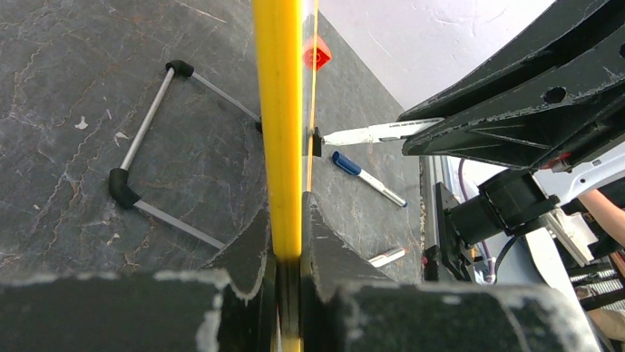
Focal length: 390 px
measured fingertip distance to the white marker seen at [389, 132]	0.10 metres.
